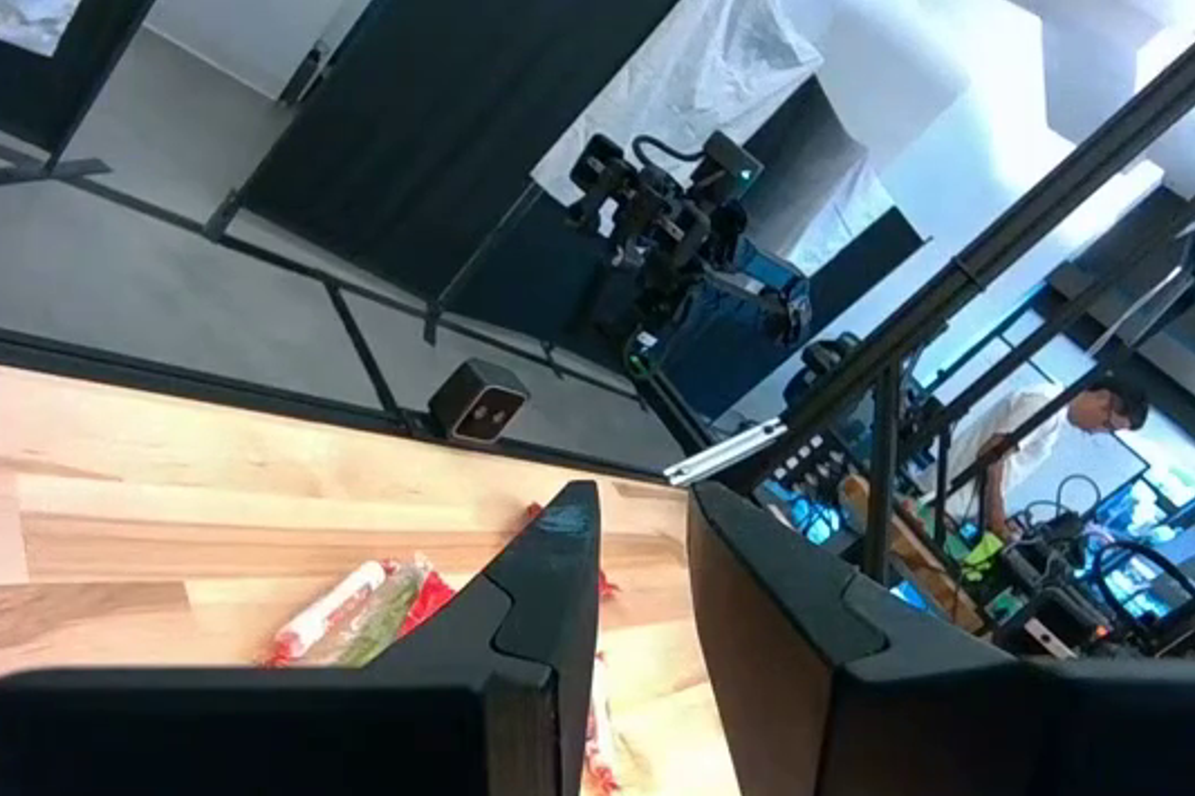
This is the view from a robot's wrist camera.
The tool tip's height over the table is 7.0 inches.
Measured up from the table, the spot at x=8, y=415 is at 0.0 inches.
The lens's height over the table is 8.5 inches.
